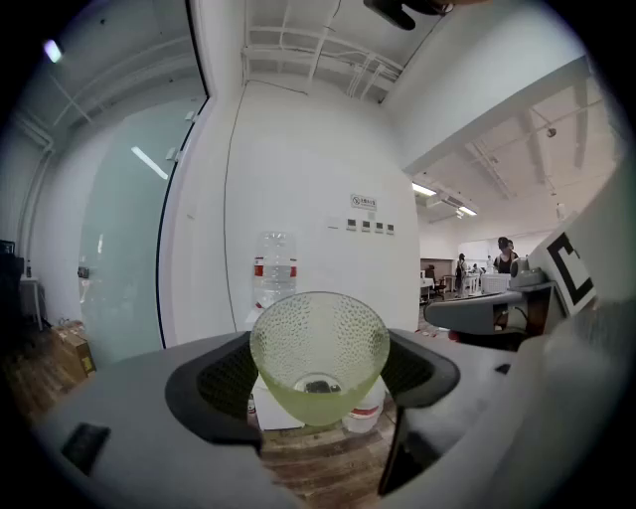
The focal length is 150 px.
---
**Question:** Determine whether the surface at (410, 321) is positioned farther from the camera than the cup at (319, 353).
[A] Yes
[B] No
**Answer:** A

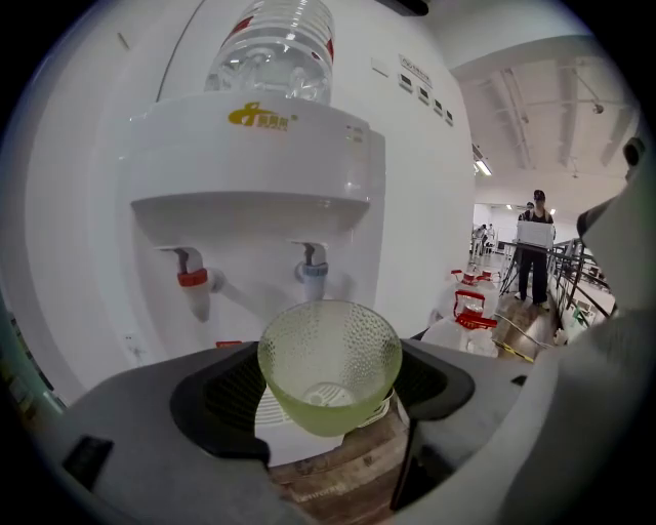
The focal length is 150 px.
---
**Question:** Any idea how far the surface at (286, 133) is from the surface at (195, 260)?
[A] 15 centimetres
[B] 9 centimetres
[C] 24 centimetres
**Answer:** A

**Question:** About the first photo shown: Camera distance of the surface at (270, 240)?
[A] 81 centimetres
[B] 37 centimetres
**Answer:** A

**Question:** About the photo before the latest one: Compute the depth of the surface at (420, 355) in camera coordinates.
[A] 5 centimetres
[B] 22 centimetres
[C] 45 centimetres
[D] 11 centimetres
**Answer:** A

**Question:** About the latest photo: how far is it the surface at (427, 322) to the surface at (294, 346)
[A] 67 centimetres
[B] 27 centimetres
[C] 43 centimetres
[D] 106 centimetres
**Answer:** D

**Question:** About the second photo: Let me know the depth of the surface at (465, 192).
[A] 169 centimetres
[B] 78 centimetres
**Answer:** B

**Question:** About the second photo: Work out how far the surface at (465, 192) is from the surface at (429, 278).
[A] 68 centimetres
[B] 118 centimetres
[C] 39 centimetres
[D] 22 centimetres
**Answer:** A

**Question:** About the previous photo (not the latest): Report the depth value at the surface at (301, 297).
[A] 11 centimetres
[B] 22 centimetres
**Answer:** A

